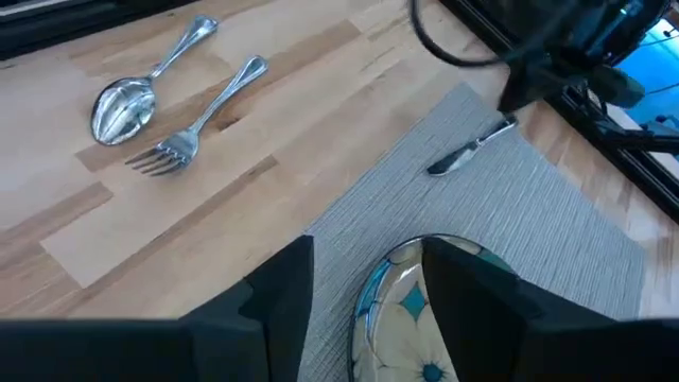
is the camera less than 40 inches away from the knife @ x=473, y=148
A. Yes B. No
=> A.
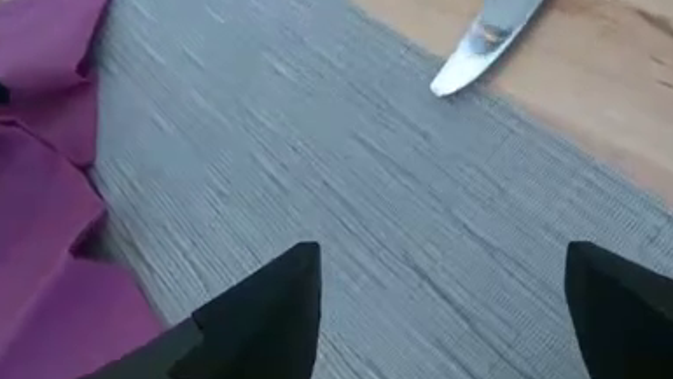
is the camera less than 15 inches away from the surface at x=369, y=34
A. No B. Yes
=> B.
